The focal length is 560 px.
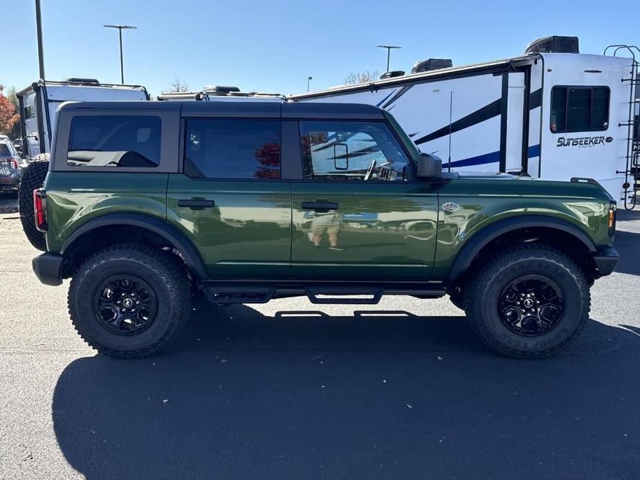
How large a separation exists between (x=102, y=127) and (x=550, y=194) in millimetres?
3624

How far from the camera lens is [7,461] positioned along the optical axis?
9.89ft

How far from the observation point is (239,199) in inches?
171

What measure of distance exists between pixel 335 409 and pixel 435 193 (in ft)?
6.07

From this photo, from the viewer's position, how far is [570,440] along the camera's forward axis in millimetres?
3279

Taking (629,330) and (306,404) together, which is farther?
(629,330)

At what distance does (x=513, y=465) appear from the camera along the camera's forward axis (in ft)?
9.93

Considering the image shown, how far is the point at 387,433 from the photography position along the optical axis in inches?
132

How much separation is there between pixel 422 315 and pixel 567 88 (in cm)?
560

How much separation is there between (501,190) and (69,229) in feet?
11.2

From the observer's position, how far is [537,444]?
3238 millimetres

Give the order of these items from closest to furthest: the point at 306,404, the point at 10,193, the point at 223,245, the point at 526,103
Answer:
the point at 306,404 < the point at 223,245 < the point at 526,103 < the point at 10,193

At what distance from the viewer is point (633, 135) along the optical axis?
9.95 m

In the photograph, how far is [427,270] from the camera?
4523mm

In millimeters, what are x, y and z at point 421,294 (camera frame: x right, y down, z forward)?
(828, 445, 4566)

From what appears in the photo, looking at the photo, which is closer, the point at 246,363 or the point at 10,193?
the point at 246,363

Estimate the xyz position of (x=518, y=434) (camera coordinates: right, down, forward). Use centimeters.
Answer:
(119, 117, 335)

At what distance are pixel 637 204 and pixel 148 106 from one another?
15107 millimetres

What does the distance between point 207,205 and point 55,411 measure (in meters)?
1.77

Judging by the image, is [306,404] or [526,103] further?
[526,103]

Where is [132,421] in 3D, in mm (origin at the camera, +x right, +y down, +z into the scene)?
(-1171, 1134, 3479)

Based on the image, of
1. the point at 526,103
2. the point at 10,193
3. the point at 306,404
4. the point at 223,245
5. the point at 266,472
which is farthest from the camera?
the point at 10,193

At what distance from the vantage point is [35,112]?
53.2ft
